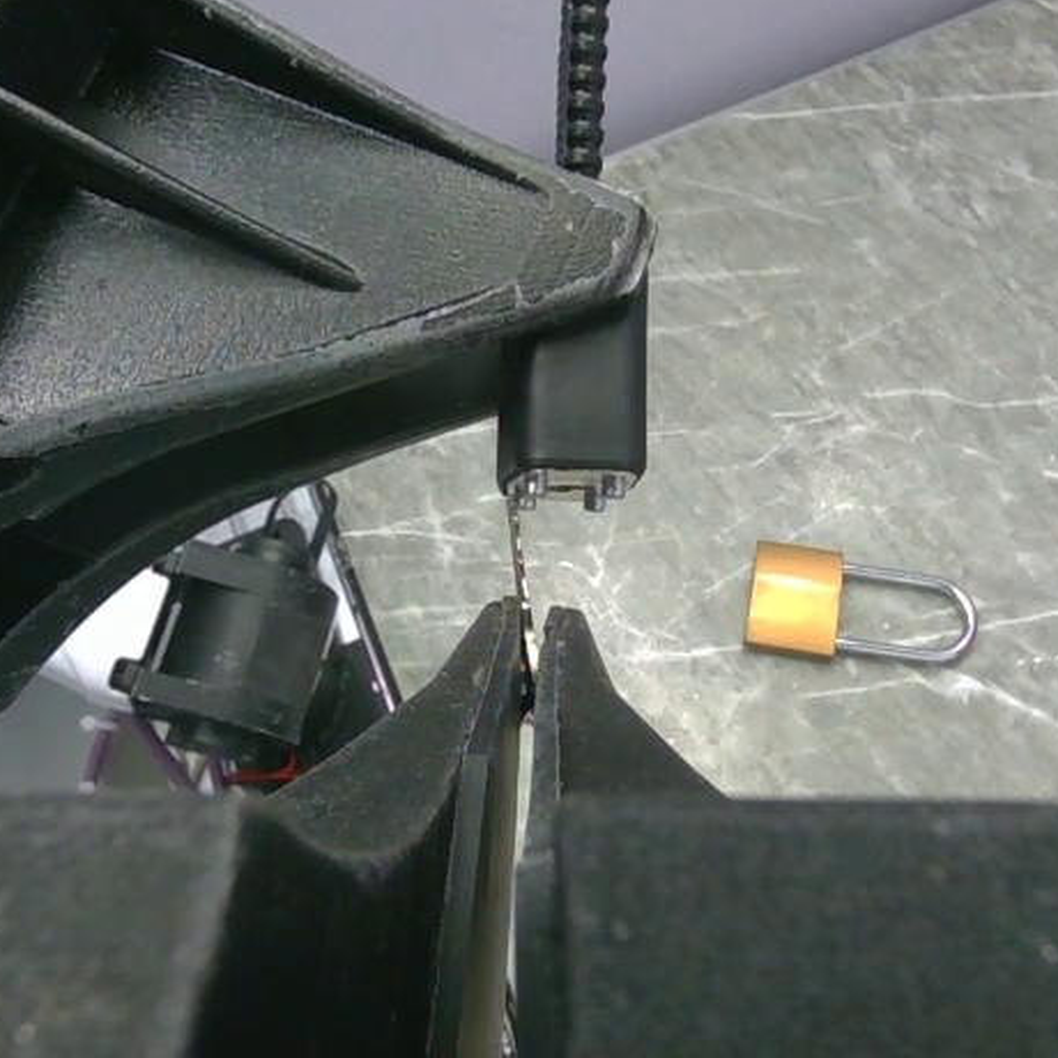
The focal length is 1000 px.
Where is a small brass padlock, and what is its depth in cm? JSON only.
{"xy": [801, 573], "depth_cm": 51.1}
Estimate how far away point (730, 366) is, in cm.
58.7
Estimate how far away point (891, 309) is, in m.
0.59
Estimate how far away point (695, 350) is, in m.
0.59
